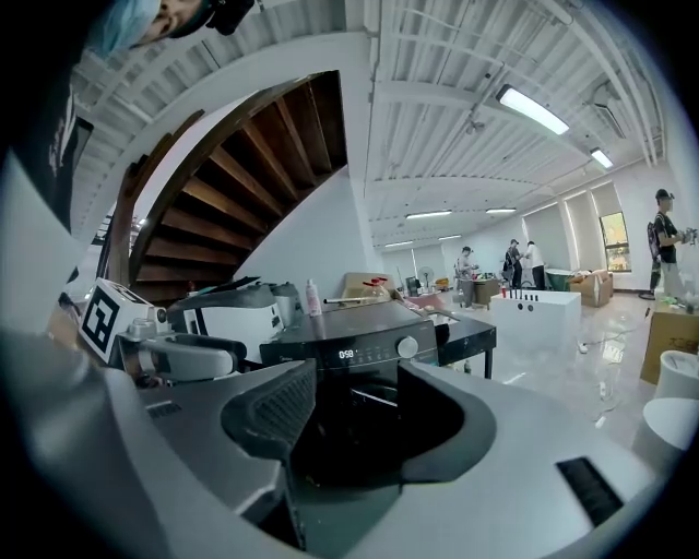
the dial at pixel (x=409, y=347) depth estimate (feet) = 1.5
the point at (x=335, y=240) distance from viewpoint (feet) = 6.4
the point at (x=329, y=239) camera range (feet) = 6.4
